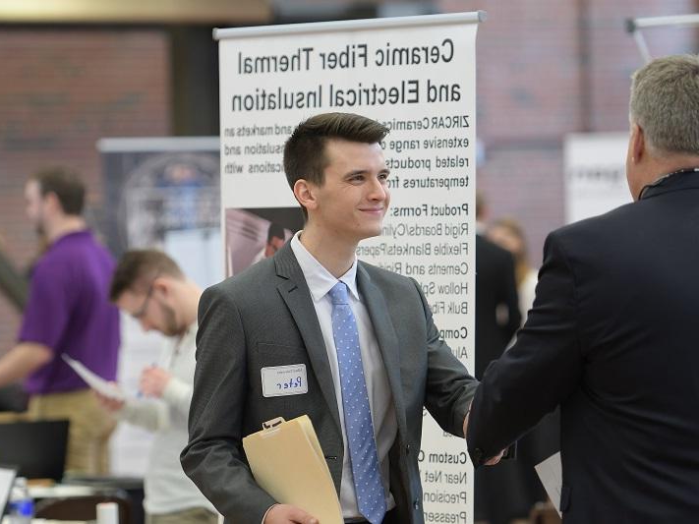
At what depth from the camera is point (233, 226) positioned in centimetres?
638

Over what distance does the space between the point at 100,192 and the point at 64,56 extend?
1264mm

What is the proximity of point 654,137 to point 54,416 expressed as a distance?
22.1 feet

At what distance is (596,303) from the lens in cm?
348

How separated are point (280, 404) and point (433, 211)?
1813mm

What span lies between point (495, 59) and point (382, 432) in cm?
1374

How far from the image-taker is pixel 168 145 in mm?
13122

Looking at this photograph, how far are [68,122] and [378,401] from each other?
14047 millimetres

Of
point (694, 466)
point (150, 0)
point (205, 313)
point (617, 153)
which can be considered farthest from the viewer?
point (150, 0)

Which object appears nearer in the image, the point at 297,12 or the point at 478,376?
the point at 478,376

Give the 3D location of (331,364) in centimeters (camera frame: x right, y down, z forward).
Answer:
(-4, 21, 424)

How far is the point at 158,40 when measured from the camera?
59.3 feet

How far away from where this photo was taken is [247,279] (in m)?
4.30

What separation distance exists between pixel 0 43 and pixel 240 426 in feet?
45.9

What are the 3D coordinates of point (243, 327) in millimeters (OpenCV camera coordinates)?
(-218, 136, 4168)

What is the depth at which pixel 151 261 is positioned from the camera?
23.1ft

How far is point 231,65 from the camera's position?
6.27 metres

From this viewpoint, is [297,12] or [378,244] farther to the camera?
[297,12]

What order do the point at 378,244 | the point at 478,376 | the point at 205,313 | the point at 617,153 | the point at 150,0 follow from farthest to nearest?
1. the point at 150,0
2. the point at 617,153
3. the point at 478,376
4. the point at 378,244
5. the point at 205,313

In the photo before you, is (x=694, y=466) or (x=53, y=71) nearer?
(x=694, y=466)

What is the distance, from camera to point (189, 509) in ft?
20.8

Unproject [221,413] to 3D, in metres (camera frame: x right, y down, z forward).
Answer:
(-0.26, 0.31, 4.11)

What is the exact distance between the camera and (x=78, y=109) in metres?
18.0
